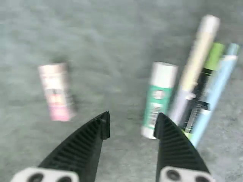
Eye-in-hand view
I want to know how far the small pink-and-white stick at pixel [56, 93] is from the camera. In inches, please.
I'd estimate 6.7 in.

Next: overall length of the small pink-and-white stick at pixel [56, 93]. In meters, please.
About 0.060 m.

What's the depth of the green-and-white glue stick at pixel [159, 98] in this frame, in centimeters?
Roughly 17.9 cm.

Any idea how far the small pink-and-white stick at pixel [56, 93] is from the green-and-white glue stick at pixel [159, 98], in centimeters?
Estimated: 10.4 cm.

